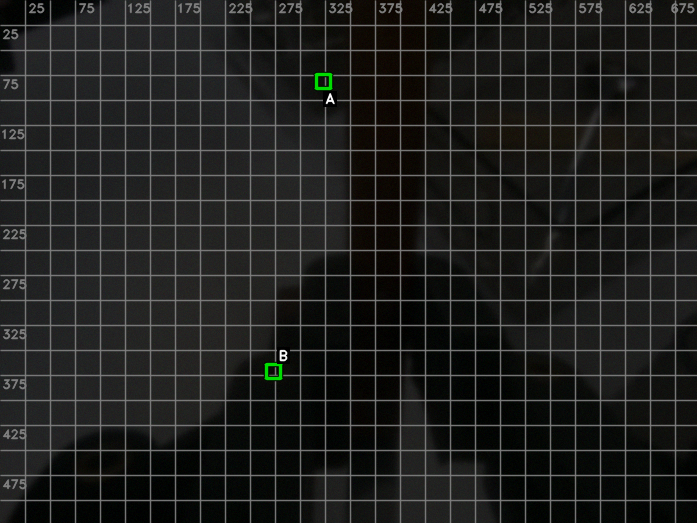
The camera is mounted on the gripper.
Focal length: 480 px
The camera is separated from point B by 67 millimeters.
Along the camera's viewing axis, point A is 299 millimeters out.
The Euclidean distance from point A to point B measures 266 millimeters.
